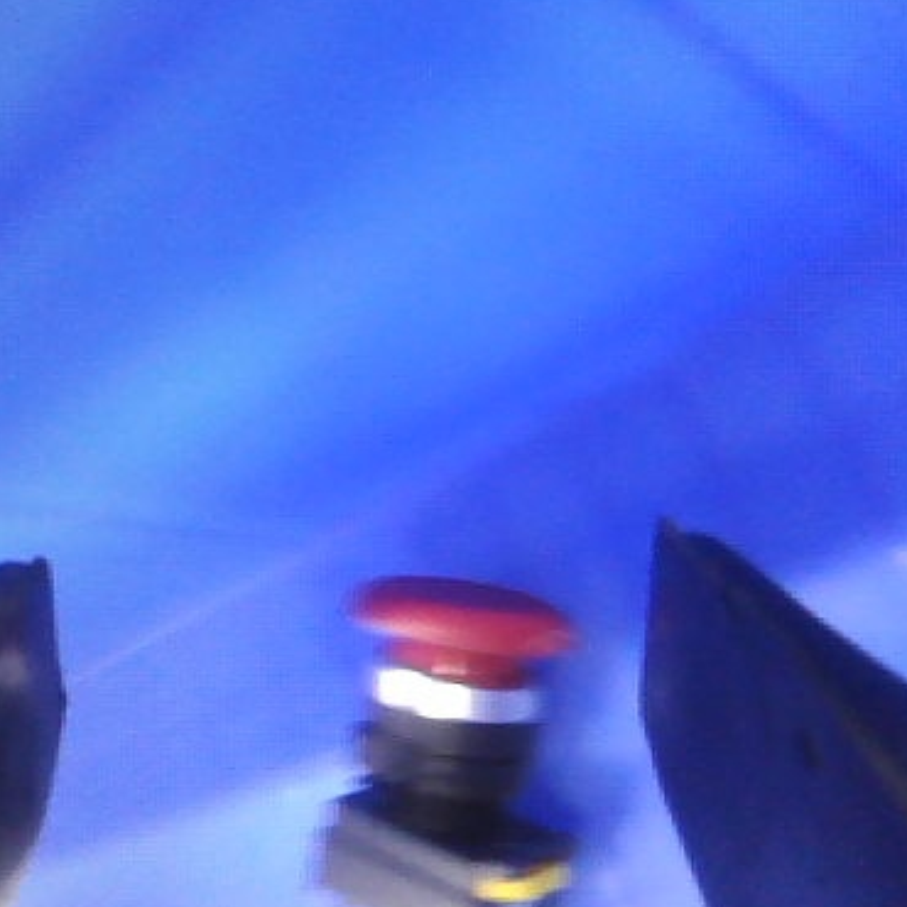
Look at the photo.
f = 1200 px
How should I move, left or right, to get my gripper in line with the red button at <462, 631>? I'm going with right.
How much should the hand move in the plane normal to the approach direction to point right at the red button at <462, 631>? It's 0.8 inches right and 2.1 inches down in the gripper's frame.
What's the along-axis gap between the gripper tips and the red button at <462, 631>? Looks like 2.9 inches.
